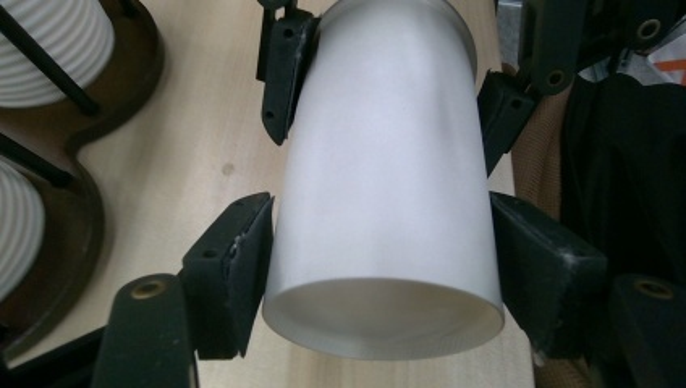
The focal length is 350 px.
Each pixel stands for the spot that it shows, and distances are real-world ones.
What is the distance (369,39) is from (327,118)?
2.6cm

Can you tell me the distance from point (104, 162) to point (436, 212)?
0.571 ft

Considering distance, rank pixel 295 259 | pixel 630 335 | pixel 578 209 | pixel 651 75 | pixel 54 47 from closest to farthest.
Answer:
pixel 630 335
pixel 295 259
pixel 54 47
pixel 578 209
pixel 651 75

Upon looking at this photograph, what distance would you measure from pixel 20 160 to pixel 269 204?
0.12 metres

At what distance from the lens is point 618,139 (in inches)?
9.30

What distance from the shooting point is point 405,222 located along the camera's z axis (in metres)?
0.06

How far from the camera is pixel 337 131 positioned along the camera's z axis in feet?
0.25

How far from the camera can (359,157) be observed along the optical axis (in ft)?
0.23

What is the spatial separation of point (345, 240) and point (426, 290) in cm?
1.6

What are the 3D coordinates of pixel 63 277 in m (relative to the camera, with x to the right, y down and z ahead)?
(-0.114, 0.034, 0.142)

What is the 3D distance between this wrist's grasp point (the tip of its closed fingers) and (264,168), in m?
0.09

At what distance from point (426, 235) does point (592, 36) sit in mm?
78

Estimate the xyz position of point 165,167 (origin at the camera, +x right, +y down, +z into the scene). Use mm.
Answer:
(-89, -13, 175)

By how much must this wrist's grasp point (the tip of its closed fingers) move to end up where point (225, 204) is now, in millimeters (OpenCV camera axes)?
(-67, -2, 57)

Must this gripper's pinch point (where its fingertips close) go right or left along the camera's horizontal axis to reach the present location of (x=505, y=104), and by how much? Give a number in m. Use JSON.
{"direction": "right", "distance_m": 0.038}

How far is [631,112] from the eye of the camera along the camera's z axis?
0.24m

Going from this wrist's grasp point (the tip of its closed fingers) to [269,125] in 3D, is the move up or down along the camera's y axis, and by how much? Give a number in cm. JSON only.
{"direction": "up", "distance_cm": 3.0}

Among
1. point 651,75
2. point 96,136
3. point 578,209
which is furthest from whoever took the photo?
point 651,75

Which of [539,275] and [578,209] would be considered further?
[578,209]

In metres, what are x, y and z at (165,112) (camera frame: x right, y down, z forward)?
(-0.094, -0.044, 0.186)

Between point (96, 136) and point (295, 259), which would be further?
point (96, 136)

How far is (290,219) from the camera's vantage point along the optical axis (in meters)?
0.07

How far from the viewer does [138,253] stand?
0.16 metres

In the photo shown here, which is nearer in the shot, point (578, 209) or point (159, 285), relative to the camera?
point (159, 285)

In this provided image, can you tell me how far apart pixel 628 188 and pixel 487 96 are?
0.574ft

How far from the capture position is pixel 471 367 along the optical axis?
0.508ft

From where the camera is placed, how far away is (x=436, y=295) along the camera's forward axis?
2.44 inches
